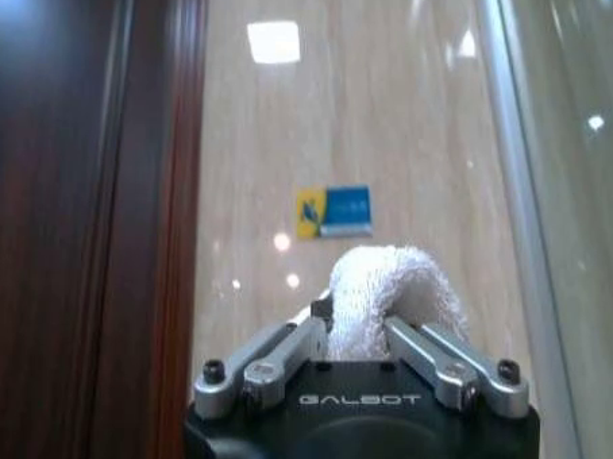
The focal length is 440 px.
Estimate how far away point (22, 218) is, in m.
0.783
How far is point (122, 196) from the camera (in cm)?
79.0
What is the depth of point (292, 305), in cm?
65.0
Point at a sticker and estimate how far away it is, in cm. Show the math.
Position in the image: (328, 211)
Endpoints: (297, 214), (369, 210)
Span in the image = √((369 − 297)² + (214 − 210)²) = 72 px
Physical span ≈ 11.2 cm
Distance = focal length × physical span / span in the image = 440 × 11.2 / 72 = 68.4 cm
